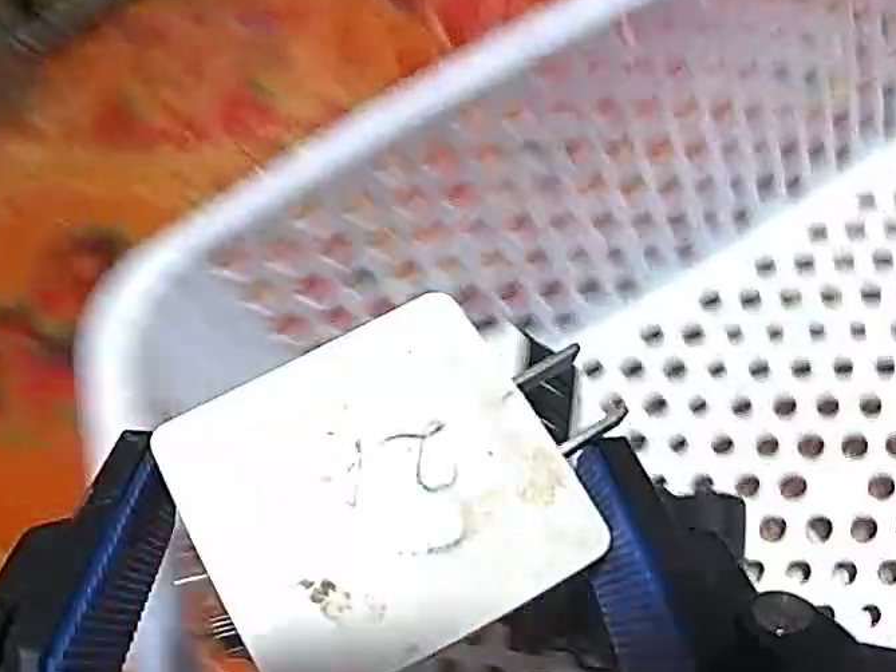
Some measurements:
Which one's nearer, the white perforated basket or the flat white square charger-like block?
The flat white square charger-like block
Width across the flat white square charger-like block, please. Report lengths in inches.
2.1 inches
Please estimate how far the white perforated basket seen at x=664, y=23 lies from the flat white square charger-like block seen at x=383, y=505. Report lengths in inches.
6.8 inches
